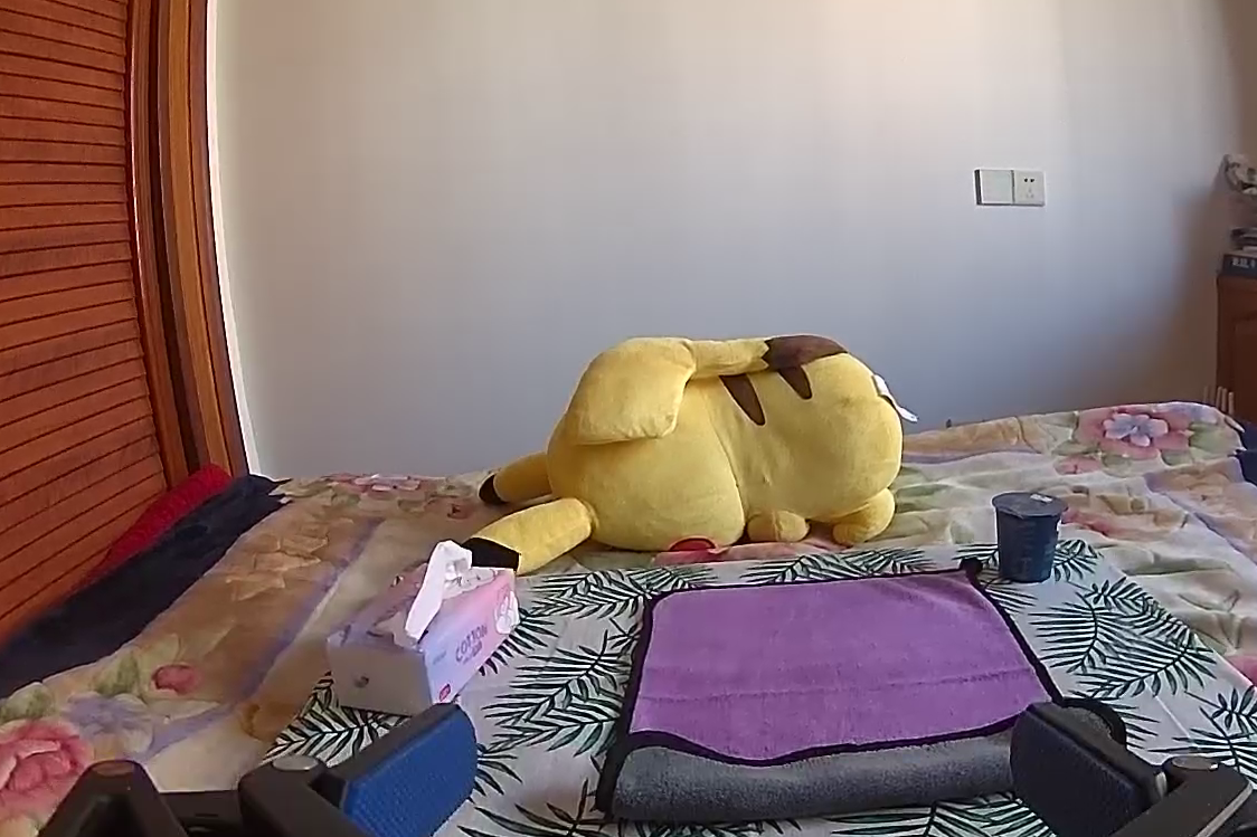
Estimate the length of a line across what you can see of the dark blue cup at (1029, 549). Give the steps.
Real span ≈ 7.8 cm
Edges: (1029, 492), (1029, 581)
Apparent span = 581 - 492 = 89 px
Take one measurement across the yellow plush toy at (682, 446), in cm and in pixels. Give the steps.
Real span ≈ 21.2 cm
Edges: (673, 339), (690, 539)
Apparent span = √((690 - 673)² + (539 - 339)²) = 201 px
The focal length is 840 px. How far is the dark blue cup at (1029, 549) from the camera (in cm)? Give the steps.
Distance from the camera = focal length × real span / apparent span = 840 × 7.8 / 89 = 73.6 cm
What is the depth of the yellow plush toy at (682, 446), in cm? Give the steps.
Distance from the camera = focal length × real span / apparent span = 840 × 21.2 / 201 = 88.6 cm
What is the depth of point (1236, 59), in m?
1.614
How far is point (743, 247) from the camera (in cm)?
176.0
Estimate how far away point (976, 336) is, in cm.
183.7
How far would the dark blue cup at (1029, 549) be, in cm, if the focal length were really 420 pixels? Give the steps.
Distance from the camera = focal length × real span / apparent span = 420 × 7.8 / 89 = 36.8 cm
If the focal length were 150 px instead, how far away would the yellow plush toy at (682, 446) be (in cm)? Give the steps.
Distance from the camera = focal length × real span / apparent span = 150 × 21.2 / 201 = 15.8 cm
